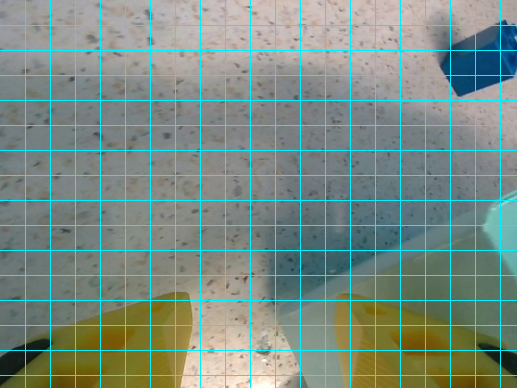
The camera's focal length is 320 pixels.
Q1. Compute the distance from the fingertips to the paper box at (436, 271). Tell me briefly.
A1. Approximately 4.8 centimetres.

